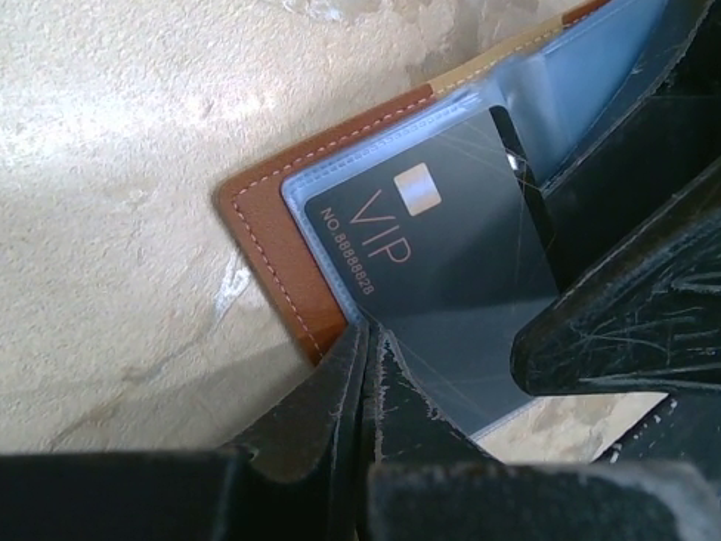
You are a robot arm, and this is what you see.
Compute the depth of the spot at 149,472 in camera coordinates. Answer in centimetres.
3.4 cm
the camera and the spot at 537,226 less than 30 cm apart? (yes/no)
Yes
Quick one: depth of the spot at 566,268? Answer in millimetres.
151 mm
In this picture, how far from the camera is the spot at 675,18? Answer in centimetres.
13.5 cm
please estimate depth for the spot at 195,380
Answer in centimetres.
13.3 cm
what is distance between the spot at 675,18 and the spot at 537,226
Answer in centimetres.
6.2 cm
